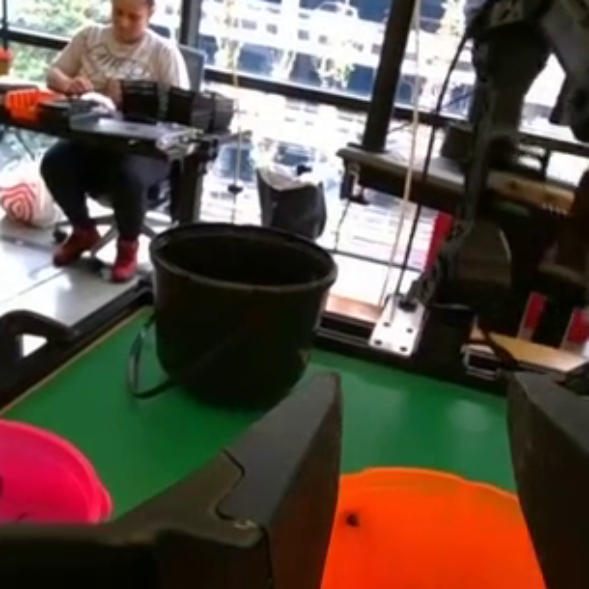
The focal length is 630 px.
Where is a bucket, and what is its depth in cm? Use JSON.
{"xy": [215, 338], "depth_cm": 53.8}
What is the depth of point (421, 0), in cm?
110.0
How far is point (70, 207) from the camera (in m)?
2.70
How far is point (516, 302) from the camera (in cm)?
104.6
